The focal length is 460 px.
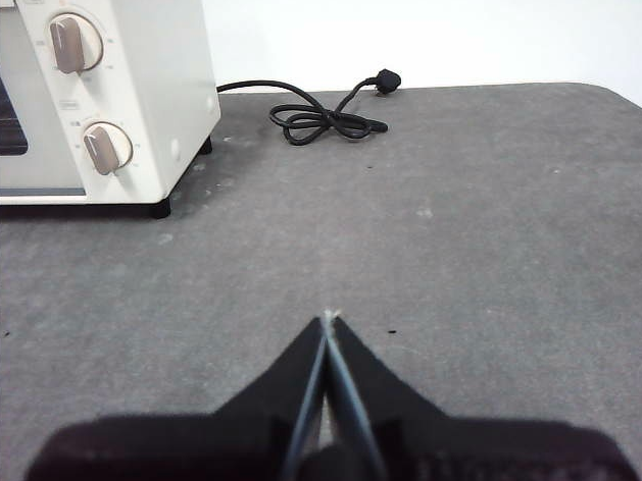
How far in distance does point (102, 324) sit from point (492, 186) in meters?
0.359

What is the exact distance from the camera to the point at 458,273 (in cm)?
33.9

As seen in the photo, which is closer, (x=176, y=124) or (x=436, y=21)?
(x=176, y=124)

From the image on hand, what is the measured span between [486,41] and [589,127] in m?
0.217

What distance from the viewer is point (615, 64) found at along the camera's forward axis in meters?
0.696

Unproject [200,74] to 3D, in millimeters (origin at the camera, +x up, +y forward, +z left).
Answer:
(171, 477, 124)

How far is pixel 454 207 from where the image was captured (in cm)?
42.0

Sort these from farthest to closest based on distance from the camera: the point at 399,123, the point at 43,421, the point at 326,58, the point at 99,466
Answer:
the point at 326,58
the point at 399,123
the point at 43,421
the point at 99,466

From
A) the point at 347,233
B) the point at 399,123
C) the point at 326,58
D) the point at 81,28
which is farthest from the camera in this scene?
the point at 326,58

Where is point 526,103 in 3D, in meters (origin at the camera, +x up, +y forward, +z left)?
(0.194, 0.649, -0.290)

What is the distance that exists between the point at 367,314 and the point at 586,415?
0.439 feet

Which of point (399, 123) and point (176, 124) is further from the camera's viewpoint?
point (399, 123)

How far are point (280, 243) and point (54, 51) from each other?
20.4 cm

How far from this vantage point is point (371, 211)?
42.0cm

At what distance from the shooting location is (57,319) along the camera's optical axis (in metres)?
0.313

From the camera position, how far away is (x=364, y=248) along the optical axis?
1.220 ft

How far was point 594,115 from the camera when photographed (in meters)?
0.600

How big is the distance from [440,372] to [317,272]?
4.73 inches

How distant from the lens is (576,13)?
0.657 m

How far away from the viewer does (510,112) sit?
618 mm

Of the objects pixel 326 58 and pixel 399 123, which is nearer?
pixel 399 123

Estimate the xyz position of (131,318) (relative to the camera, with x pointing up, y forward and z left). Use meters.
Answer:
(-0.052, 0.312, 0.127)

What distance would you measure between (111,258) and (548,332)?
32.3 cm
